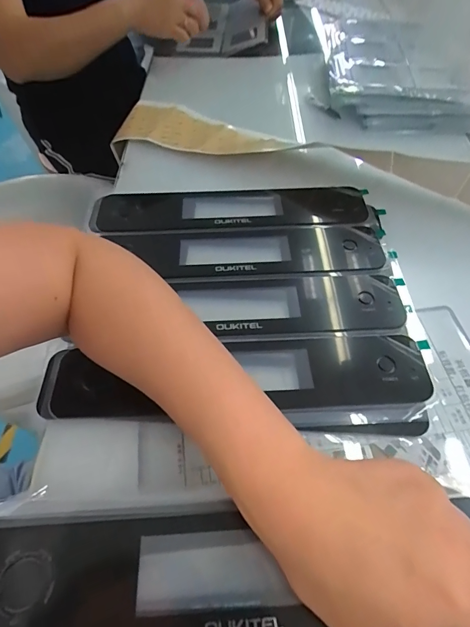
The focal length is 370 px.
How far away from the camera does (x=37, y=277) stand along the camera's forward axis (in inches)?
8.74

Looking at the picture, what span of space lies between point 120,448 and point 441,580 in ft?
0.72

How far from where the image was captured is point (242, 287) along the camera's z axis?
36.9cm

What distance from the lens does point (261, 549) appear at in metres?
0.22

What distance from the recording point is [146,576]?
212 mm

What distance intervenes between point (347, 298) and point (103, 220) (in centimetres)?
28.3

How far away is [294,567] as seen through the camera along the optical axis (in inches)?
6.92

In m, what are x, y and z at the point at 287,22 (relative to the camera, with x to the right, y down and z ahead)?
(0.284, -1.559, 1.958)

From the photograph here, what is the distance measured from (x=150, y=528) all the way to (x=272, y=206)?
0.34 meters

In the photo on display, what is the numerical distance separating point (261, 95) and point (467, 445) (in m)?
0.71

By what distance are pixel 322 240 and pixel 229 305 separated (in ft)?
0.42

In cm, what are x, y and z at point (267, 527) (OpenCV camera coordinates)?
(1.6, 10.9, 18.6)

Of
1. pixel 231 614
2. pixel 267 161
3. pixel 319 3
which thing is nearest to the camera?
pixel 231 614

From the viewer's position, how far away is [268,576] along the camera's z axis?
0.696ft

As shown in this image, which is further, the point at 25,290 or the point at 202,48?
the point at 202,48

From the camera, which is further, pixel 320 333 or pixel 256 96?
pixel 256 96

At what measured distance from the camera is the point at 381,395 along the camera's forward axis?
301 mm

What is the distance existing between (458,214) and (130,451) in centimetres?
43.4

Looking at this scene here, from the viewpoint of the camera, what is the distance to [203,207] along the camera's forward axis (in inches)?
16.98

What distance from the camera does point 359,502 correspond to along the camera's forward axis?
7.30 inches

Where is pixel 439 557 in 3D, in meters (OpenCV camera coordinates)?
(0.091, 0.109, 0.163)

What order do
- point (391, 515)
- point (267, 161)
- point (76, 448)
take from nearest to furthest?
1. point (391, 515)
2. point (76, 448)
3. point (267, 161)
